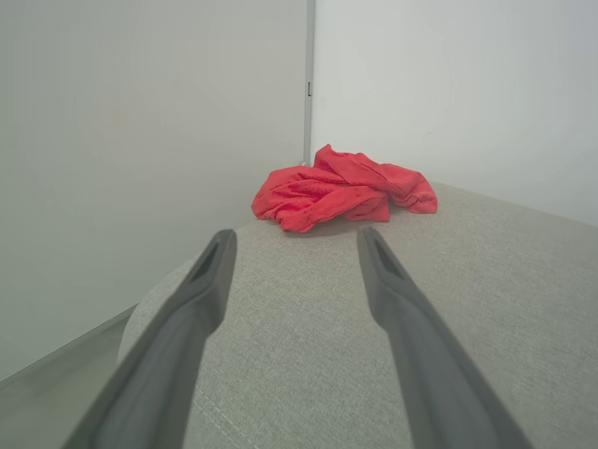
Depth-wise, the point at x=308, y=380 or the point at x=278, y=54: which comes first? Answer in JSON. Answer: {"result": "point at x=308, y=380"}
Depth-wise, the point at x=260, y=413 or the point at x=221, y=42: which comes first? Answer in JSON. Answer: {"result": "point at x=260, y=413"}
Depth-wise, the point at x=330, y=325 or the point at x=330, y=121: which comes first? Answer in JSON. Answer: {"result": "point at x=330, y=325"}
